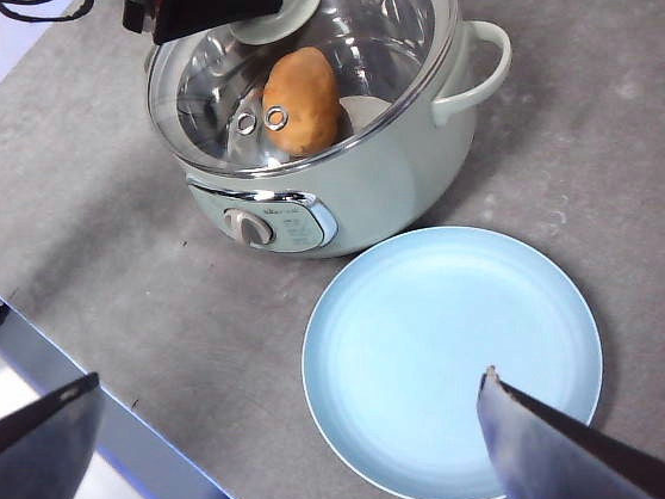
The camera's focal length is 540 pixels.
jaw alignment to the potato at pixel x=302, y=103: 8 mm right and 52 mm up
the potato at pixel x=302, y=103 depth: 416 mm
